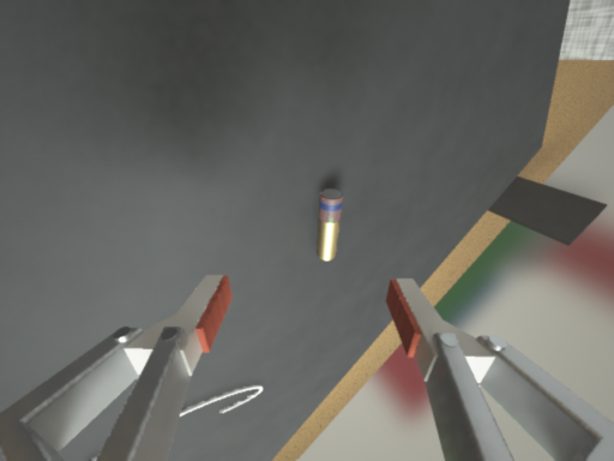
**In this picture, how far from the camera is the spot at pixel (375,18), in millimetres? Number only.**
140

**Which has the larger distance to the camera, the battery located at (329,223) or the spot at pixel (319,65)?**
battery located at (329,223)

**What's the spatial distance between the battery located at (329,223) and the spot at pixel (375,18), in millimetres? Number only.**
135

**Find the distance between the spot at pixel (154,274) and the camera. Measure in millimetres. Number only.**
149

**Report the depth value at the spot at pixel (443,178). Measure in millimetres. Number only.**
288

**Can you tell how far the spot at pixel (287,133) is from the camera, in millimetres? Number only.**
148

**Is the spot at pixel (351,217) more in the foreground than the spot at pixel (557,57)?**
Yes.

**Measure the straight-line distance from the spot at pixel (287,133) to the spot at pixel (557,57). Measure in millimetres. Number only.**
375

